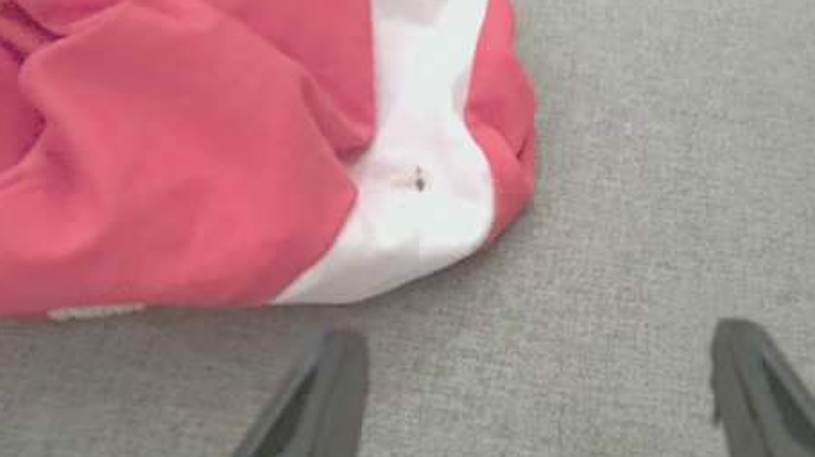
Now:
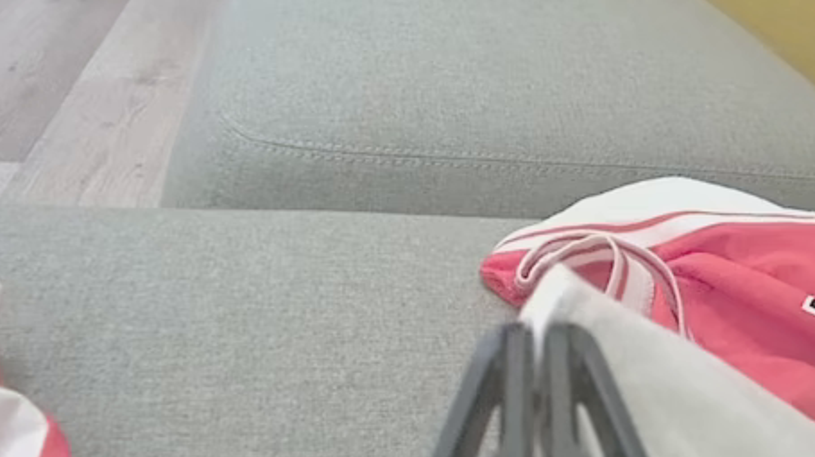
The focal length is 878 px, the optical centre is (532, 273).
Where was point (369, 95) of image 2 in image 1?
out of view
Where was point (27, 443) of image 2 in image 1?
out of view
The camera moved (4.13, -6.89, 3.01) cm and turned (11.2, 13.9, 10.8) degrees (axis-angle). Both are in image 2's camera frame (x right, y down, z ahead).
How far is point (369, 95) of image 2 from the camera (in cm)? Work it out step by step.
In image 1: out of view, so can't triangulate
Depth by eye: about 60.2 cm
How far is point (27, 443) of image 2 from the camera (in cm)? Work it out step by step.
In image 1: out of view, so can't triangulate
Depth by eye: about 22.3 cm
